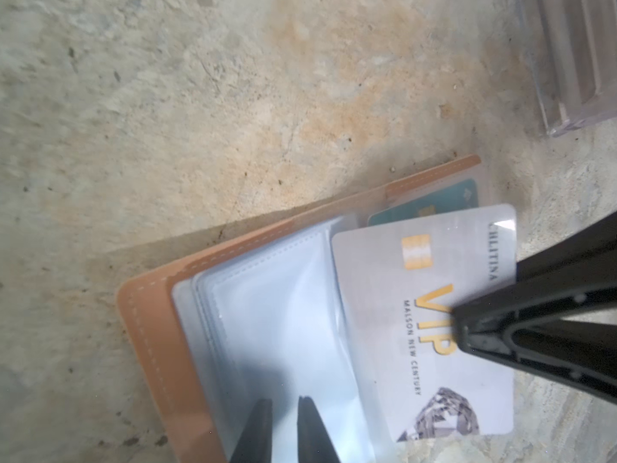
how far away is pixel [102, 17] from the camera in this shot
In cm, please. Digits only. 7.4
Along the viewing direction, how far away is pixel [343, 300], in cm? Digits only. 10.8
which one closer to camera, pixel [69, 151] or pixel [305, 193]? pixel [69, 151]
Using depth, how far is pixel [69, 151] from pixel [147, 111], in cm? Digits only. 2.2
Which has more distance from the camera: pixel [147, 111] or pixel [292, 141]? pixel [292, 141]
